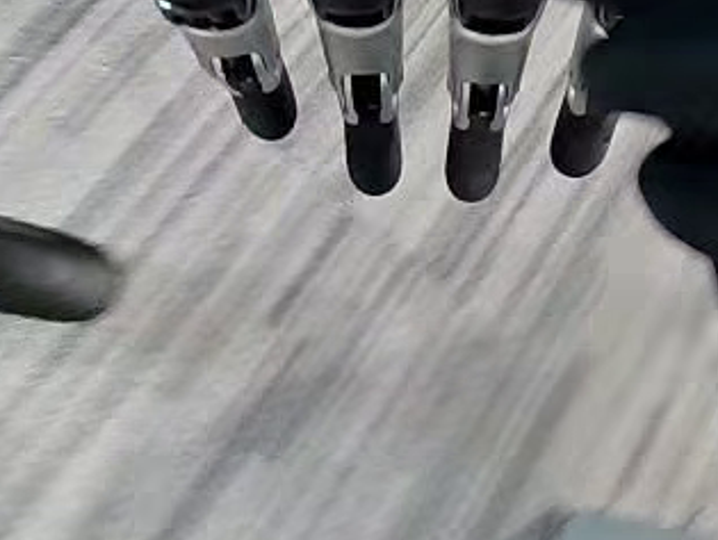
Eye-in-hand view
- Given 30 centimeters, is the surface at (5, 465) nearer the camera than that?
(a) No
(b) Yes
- a
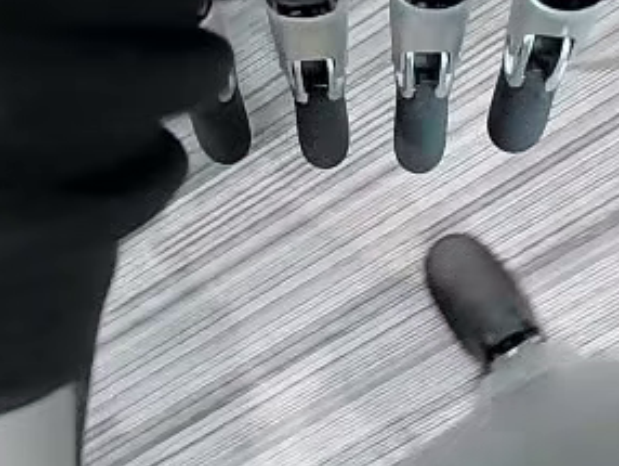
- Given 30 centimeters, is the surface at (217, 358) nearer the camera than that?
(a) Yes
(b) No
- b
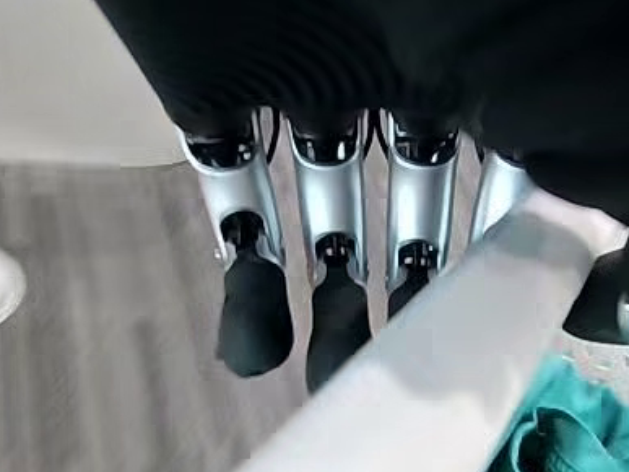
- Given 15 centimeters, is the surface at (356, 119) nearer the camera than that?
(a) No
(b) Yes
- b
